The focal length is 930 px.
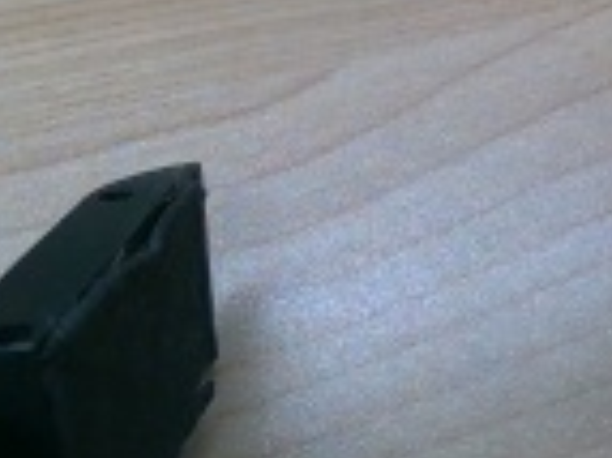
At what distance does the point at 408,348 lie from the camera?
4.13 inches

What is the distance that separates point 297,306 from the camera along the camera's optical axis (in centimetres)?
10.9

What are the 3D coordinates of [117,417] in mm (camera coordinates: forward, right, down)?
(69, -13, 13)

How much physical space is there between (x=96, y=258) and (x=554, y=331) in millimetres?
56

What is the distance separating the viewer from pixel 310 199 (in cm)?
11.5

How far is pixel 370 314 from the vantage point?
10.7cm

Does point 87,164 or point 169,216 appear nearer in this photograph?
point 169,216

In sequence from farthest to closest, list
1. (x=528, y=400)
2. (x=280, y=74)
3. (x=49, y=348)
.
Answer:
(x=280, y=74)
(x=528, y=400)
(x=49, y=348)

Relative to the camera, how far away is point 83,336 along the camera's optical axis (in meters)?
0.064

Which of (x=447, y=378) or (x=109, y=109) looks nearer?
(x=447, y=378)

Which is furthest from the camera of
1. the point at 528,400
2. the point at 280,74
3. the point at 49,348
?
the point at 280,74

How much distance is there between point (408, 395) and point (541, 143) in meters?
0.037

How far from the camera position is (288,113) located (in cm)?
12.0

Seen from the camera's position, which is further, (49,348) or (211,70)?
(211,70)

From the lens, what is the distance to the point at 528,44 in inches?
4.79

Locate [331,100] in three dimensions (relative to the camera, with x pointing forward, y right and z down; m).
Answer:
(0.121, 0.004, -0.017)

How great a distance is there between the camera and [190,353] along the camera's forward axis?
83 millimetres

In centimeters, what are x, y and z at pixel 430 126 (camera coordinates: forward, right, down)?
(11.7, 1.6, -1.3)

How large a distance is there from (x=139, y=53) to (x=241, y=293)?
0.126 feet

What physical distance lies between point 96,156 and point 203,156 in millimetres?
13

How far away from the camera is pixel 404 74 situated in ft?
0.398

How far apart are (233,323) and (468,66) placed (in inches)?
1.79
